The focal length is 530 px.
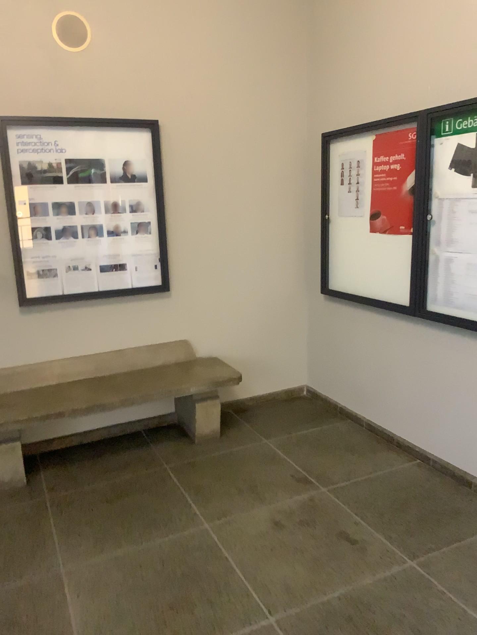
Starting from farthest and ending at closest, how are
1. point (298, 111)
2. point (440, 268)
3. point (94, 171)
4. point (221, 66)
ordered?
point (298, 111) → point (221, 66) → point (94, 171) → point (440, 268)

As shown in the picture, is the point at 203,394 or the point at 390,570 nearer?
the point at 390,570

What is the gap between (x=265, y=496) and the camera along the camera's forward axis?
2842 millimetres

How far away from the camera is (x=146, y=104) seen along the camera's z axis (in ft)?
11.3

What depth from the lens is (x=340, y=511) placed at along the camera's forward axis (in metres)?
2.67

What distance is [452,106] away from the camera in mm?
2701

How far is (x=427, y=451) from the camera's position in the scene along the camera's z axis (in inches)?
122

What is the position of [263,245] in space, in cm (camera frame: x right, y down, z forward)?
(19, -49, 398)

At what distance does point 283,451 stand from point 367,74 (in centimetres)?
239

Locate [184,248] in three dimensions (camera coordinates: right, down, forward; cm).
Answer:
(-38, -44, 373)

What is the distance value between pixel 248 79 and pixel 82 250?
5.43ft

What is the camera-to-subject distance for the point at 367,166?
3328mm

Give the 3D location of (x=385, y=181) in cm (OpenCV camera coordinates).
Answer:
(89, -78, 320)

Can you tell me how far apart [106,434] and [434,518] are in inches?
84.2

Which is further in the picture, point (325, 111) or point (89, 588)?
point (325, 111)

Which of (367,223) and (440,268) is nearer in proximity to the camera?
(440,268)

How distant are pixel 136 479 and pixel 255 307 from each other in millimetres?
1569

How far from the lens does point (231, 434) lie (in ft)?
11.9

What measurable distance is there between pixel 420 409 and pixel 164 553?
1684 millimetres

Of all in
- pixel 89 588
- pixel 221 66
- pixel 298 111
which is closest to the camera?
pixel 89 588

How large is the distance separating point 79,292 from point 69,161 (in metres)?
0.83

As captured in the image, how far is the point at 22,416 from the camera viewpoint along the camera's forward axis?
298 cm

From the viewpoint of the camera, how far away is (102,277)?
138 inches
